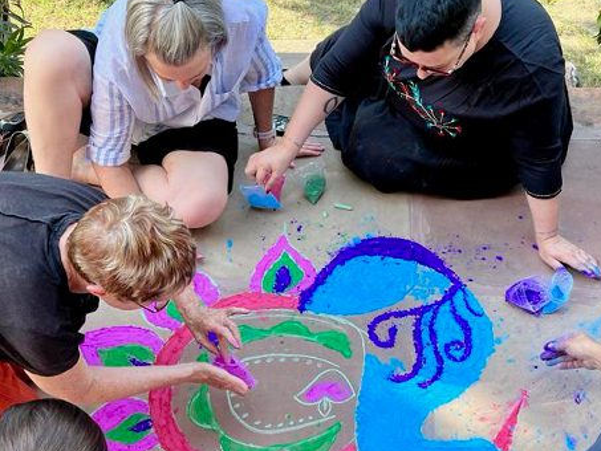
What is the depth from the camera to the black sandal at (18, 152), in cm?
310.2
